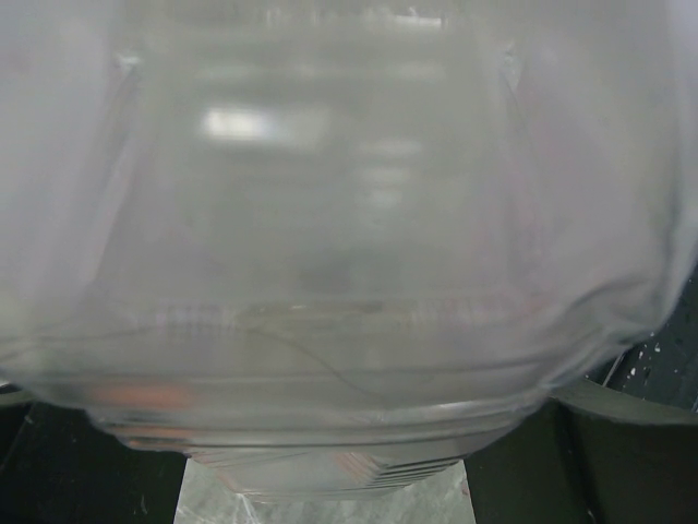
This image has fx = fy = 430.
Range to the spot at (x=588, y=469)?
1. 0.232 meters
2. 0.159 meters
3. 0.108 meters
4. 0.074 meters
4. 0.074 meters
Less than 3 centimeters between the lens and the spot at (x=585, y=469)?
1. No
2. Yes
1. No
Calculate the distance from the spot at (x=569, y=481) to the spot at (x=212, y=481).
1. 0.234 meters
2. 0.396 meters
1. 0.234 meters
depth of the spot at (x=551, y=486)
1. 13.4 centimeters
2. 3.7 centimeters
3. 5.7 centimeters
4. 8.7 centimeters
4. 8.7 centimeters
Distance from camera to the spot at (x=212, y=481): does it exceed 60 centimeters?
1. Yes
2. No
2. No
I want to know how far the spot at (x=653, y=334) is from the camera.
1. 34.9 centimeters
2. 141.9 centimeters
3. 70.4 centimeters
1. 34.9 centimeters
